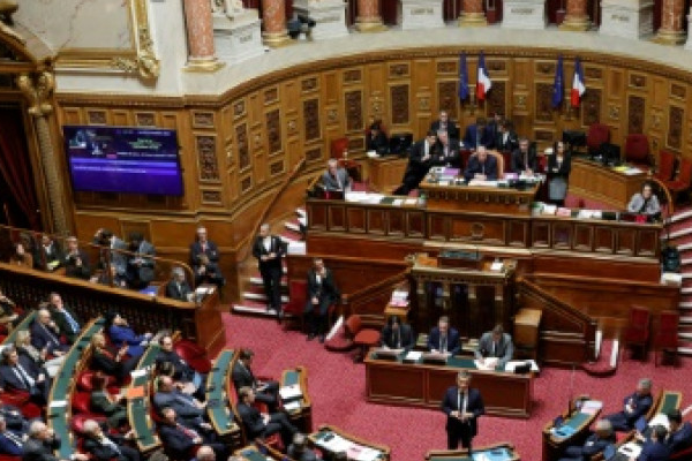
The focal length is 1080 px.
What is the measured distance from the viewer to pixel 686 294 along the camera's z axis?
18.1 m

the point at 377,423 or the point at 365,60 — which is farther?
the point at 365,60

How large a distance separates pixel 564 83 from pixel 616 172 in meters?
2.48

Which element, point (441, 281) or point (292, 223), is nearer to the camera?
point (441, 281)

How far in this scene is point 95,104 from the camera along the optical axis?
775 inches

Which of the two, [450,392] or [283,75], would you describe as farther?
[283,75]

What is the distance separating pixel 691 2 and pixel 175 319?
1173 cm

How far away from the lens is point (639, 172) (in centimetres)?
2013

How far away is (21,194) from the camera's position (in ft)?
68.7

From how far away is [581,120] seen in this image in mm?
21959

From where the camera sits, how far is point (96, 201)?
2037cm

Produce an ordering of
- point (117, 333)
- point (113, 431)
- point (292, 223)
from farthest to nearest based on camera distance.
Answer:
point (292, 223) > point (117, 333) > point (113, 431)

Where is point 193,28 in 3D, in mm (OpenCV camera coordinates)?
(-2585, -3463, 19462)

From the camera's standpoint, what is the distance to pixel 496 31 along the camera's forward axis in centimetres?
2248

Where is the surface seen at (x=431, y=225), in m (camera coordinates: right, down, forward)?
(1.49, -0.09, 18.61)

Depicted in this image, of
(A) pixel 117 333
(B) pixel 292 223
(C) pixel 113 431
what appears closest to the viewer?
(C) pixel 113 431

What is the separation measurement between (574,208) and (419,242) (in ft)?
10.4

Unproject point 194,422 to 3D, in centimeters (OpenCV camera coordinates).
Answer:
(-198, 254, 1437)

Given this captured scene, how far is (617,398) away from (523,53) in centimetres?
847

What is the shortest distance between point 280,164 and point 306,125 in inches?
38.4

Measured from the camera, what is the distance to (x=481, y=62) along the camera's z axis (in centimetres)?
2201

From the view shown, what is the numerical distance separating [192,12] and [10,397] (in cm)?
775

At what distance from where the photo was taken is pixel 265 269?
62.7 ft
